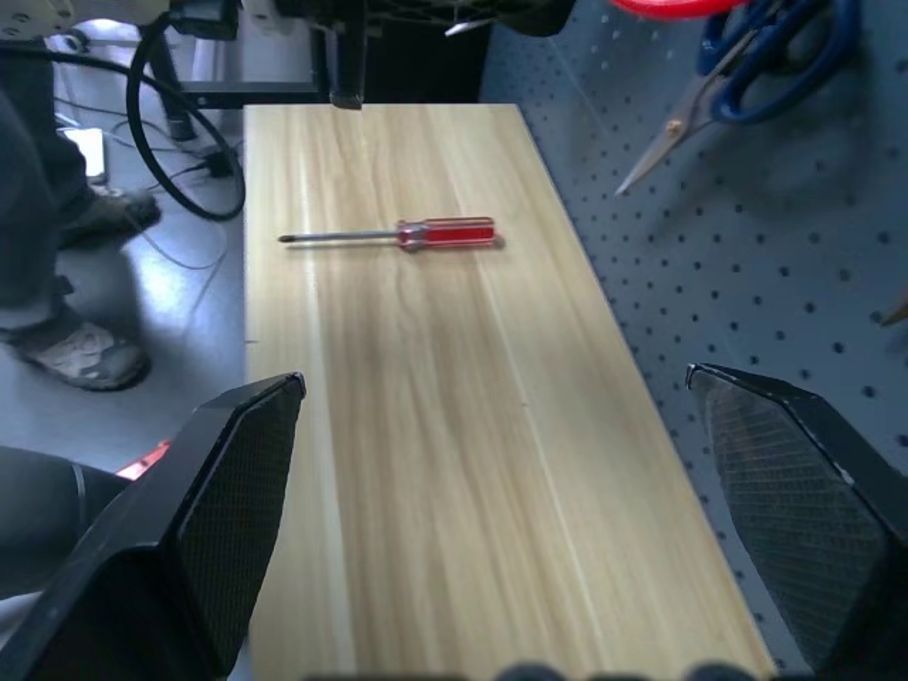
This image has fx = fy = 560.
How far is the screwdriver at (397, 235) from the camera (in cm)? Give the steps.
Actual span ≈ 17.1 cm
Edges: (288, 242), (494, 230)
Apparent span = √((494 − 288)² + (242 − 230)²) = 206 px
Depth = focal length × actual span ÷ apparent span = 560 × 17.1 ÷ 206 = 46.5 cm
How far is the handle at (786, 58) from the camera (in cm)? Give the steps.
Actual span ≈ 3.4 cm
Edges: (761, 33), (816, 89)
Apparent span = √((816 − 761)² + (89 − 33)²) = 78 px
Depth = focal length × actual span ÷ apparent span = 560 × 3.4 ÷ 78 = 24.4 cm
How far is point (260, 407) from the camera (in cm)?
8.3
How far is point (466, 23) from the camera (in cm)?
23.8
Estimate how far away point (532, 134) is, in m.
0.593
